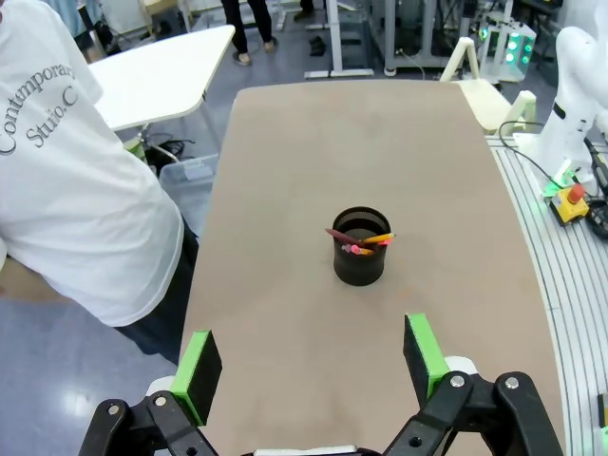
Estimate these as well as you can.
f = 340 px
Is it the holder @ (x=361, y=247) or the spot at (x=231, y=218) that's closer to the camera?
Going with the holder @ (x=361, y=247).
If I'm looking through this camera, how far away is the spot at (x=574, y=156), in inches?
That's 26.8 in.
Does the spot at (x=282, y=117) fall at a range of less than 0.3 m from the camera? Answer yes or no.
no
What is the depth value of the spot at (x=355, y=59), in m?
2.508 m.
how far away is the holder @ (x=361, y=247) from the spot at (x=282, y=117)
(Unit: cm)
roughly 47.1 cm
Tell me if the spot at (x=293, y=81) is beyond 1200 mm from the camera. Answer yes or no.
yes
